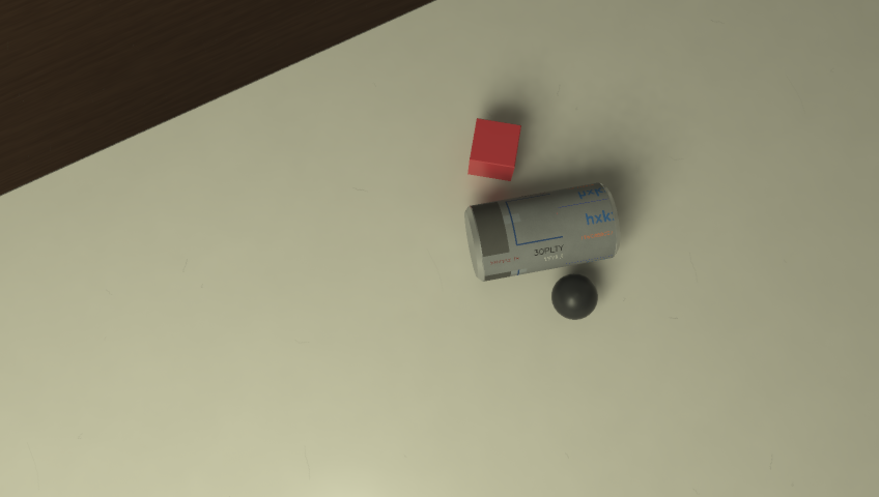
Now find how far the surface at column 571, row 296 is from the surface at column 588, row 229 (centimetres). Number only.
5.9
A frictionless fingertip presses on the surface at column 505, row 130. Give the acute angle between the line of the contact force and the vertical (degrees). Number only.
0
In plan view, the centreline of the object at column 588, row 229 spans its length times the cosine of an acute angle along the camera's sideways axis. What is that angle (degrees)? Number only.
11
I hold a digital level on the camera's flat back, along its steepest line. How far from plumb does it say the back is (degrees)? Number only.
77
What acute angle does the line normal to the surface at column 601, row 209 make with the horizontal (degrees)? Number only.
87
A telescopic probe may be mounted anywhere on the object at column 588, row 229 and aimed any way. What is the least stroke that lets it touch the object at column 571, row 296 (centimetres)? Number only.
0.7
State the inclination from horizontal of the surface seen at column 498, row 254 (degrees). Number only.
34
